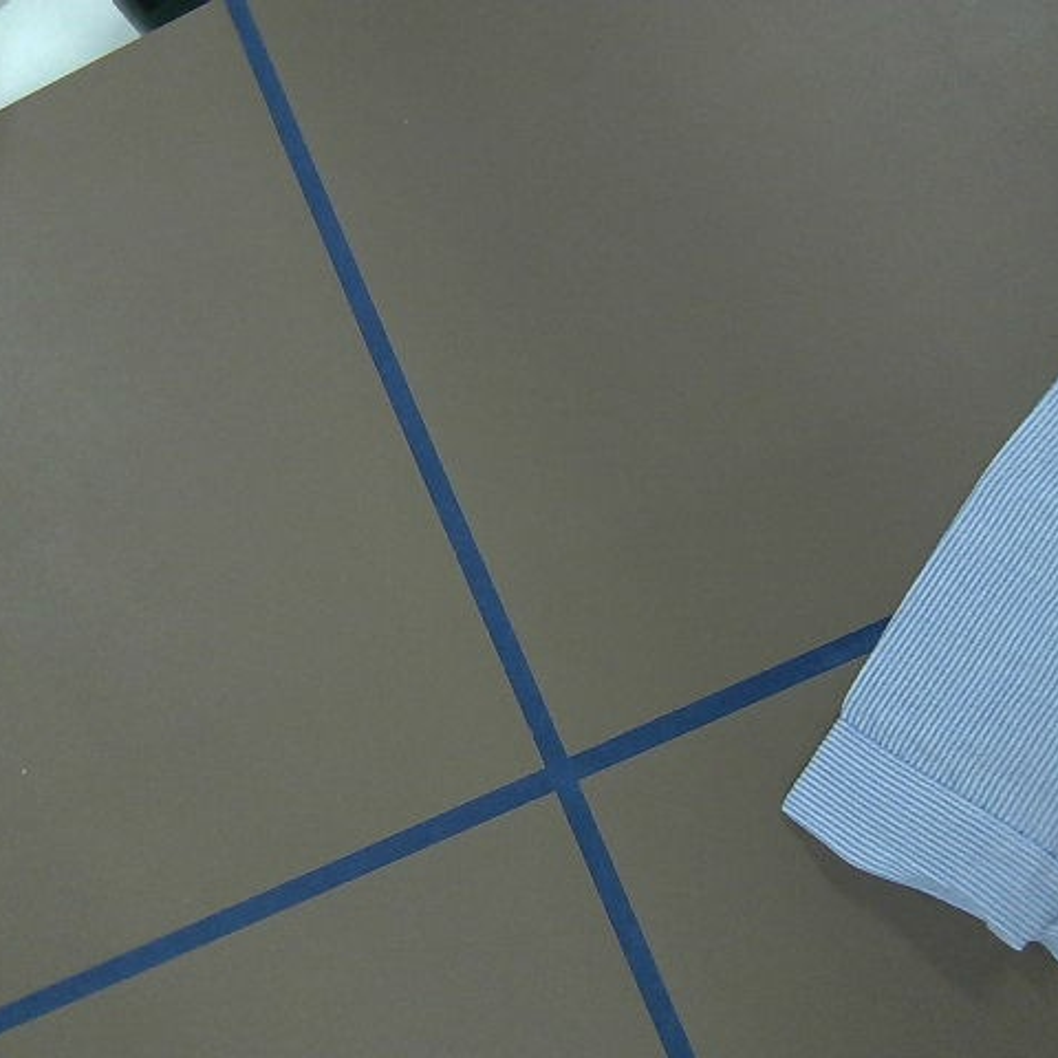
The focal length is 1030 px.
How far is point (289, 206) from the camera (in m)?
0.474
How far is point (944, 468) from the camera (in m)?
0.417
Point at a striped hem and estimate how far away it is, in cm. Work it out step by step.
Pixel: (904, 827)
Edges: (921, 892), (975, 806)
Span in the image = sqrt((975 - 921)**2 + (892 - 806)**2) = 102 px
Real span ~ 3.8 cm
Depth = focal length * real span / span in the image = 1030 * 3.8 / 102 = 38.4 cm
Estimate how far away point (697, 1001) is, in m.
0.400
